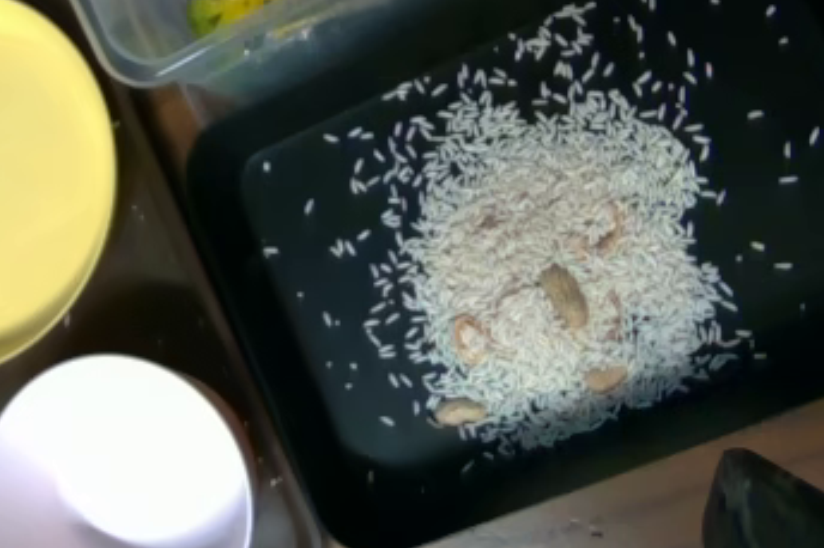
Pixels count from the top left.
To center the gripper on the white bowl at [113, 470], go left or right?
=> Left.
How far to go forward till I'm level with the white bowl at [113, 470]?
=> 20.5 centimetres.
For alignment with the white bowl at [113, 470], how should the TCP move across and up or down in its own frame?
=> 10.2 centimetres left / 17.6 centimetres down.
